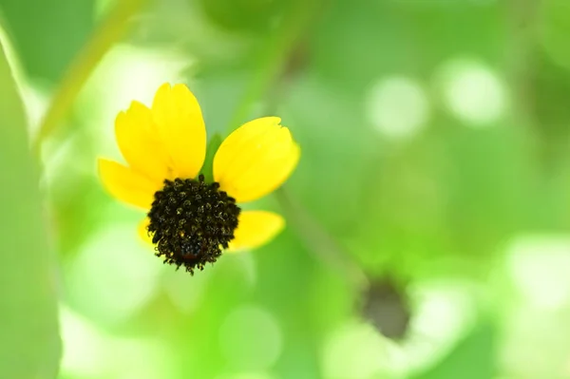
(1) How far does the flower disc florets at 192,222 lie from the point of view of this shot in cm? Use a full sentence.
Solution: The distance between the camera and the flower disc florets at 192,222 comes out to 14 centimeters.
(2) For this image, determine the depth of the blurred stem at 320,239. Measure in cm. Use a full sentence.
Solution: Judging by eye, the blurred stem at 320,239 is 18 centimeters from the camera.
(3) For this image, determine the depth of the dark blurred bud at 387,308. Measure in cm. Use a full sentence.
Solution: The camera is separated from the dark blurred bud at 387,308 by 17 centimeters.
